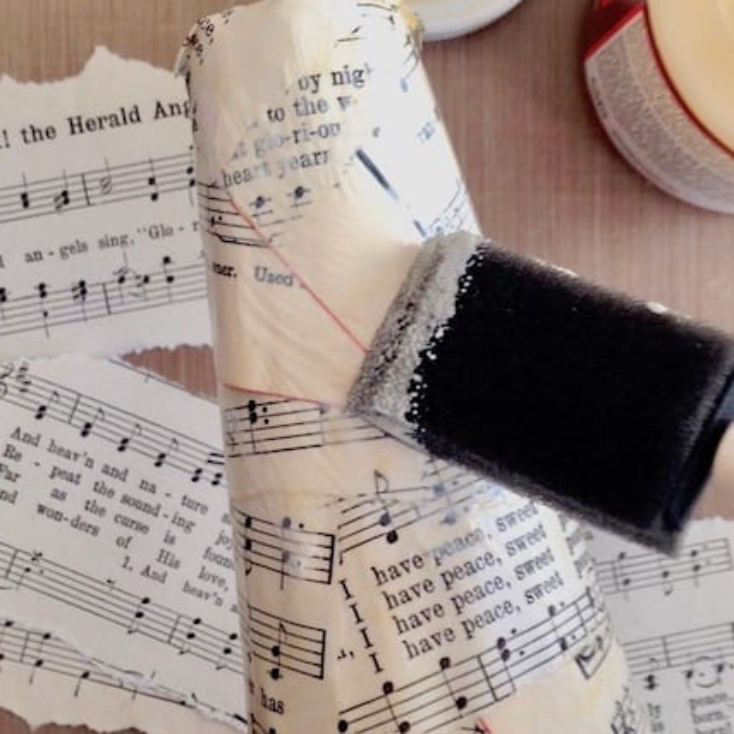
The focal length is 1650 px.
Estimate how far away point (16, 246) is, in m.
0.379
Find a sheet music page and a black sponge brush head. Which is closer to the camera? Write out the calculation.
Sheet music page: pixel (4, 222), depth ≈ 37.9 cm
Black sponge brush head: pixel (556, 387), depth ≈ 27.9 cm
Compare the depths: 27.9 < 37.9
Closer: black sponge brush head
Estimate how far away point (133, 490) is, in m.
0.379
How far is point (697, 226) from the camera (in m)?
0.378
